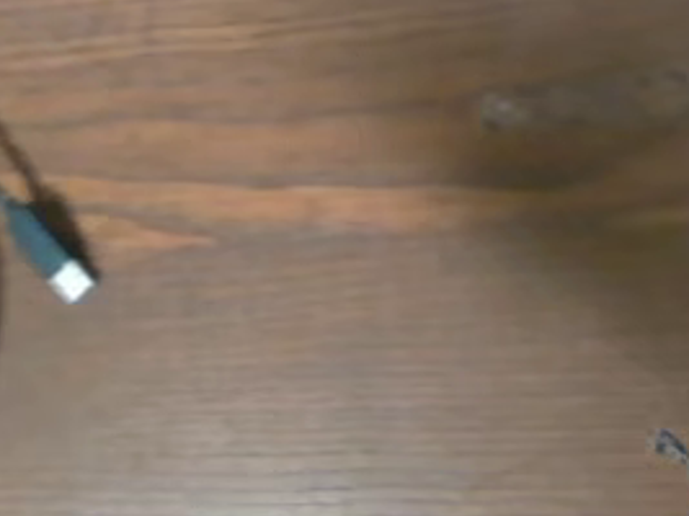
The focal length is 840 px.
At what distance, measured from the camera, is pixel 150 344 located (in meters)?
0.306

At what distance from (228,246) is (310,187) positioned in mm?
38

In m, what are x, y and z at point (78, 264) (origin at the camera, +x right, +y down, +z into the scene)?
(-0.101, 0.002, 0.309)

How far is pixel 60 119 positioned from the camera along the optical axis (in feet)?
1.084

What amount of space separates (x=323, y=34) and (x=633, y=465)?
18.9 cm

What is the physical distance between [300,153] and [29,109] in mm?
115

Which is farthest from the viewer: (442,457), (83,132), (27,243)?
(83,132)

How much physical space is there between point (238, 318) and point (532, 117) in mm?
128

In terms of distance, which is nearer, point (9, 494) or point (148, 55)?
point (9, 494)

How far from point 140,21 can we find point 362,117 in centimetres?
10.2

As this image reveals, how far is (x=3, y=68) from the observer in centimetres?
33.9

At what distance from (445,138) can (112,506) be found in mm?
180

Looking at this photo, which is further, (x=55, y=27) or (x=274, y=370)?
(x=55, y=27)

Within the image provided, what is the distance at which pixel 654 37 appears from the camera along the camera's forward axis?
12.20 inches

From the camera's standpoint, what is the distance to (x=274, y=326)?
0.302 meters

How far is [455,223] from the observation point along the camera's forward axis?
30.3cm

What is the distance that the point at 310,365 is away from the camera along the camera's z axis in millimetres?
297

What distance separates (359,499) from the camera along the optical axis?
28.5cm

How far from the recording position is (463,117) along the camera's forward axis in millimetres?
311

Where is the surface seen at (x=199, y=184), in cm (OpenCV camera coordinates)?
(-5.6, -2.8, 31.7)

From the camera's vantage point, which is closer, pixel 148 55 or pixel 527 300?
pixel 527 300

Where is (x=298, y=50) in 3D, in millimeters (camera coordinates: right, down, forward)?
(-19, -80, 325)

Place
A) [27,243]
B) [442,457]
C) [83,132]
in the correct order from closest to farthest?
[442,457]
[27,243]
[83,132]
